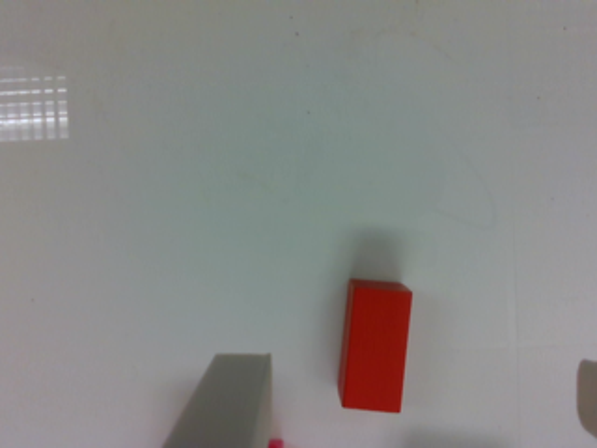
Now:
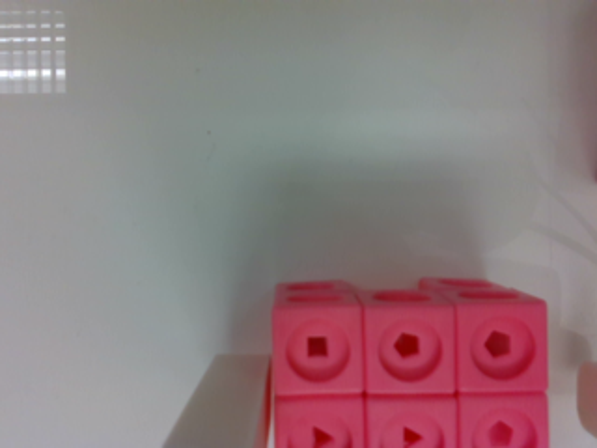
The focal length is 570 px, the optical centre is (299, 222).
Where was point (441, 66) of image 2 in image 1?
[254, 329]
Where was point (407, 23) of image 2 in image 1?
[236, 308]
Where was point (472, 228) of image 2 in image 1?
[273, 413]
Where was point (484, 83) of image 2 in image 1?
[276, 337]
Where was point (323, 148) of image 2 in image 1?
[194, 373]
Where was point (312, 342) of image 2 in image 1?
out of view
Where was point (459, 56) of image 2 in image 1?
[263, 324]
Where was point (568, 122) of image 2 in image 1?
[321, 357]
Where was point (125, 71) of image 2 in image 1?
[89, 337]
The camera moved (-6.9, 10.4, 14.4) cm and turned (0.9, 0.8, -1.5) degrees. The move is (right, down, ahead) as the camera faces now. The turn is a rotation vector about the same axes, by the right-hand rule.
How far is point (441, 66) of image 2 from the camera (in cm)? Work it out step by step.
Same point in image 1: (254, 329)
Lens distortion: small
Corrected for the turn = (254, 329) rotated by (-0.9, -0.8, 1.5) degrees = (243, 337)
Disparity in y = 337 - 66 = 271 px
Pixels from centre = 337 - 222 = 115 px
Depth = (focal length * move down - pixels from centre * move ahead) / disparity = (570 * 10.4 - 115 * 14.4) / 271 = (5928 - 1656) / 271 = 4272 / 271 = 15.8 cm
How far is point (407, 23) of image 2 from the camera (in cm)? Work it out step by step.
Same point in image 1: (236, 308)
Lens distortion: small
Corrected for the turn = (236, 308) rotated by (-0.9, -0.8, 1.5) degrees = (225, 316)
Disparity in y = 316 - 23 = 293 px
Pixels from centre = 316 - 222 = 94 px
Depth = (focal length * move down - pixels from centre * move ahead) / disparity = (570 * 10.4 - 94 * 14.4) / 293 = (5928 - 1353.6) / 293 = 4574.4 / 293 = 15.6 cm
